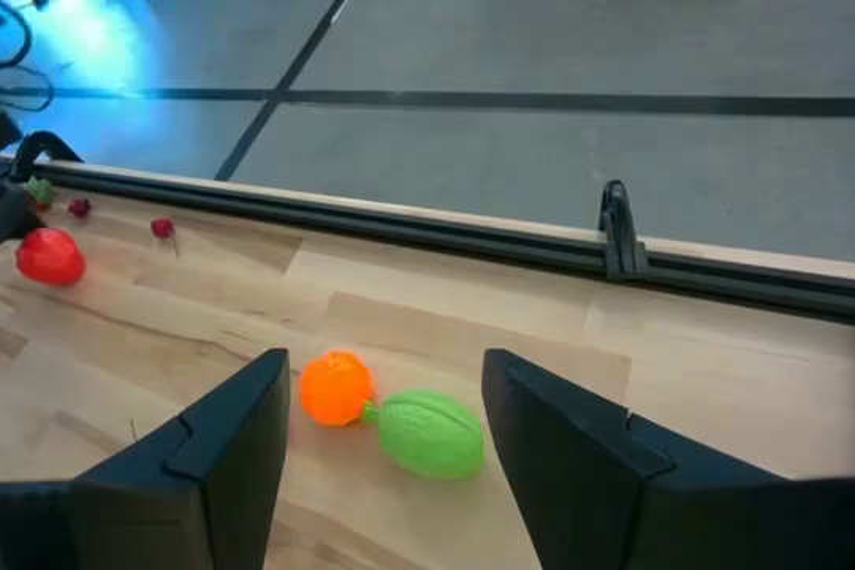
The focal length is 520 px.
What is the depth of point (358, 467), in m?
0.348
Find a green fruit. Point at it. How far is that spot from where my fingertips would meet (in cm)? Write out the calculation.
Where the fingertips would meet: pixel (401, 372), depth ≈ 10.9 cm
Green fruit: pixel (428, 428), depth ≈ 30.6 cm
Forward = object depth - fingertip depth = 30.6 - 10.9 = 19.7 cm
Right of the fingertips ≈ 3.5 cm
Down from the fingertips ≈ 6.7 cm
Distance = √(forward² + right² + down²) = √(19.7² + 3.5² + 6.7²) = 21.1 cm
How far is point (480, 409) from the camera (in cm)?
34.4
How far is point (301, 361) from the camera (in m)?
0.406
